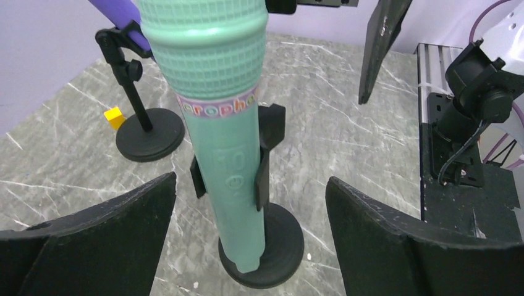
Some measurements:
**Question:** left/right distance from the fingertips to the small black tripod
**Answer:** left 18.4 centimeters

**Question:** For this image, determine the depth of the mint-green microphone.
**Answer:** 8.3 centimeters

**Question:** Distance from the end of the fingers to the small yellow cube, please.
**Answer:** 41.0 centimeters

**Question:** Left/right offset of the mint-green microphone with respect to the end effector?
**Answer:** left 1.2 centimeters

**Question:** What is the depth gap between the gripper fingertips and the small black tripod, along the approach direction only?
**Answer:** 22.1 centimeters

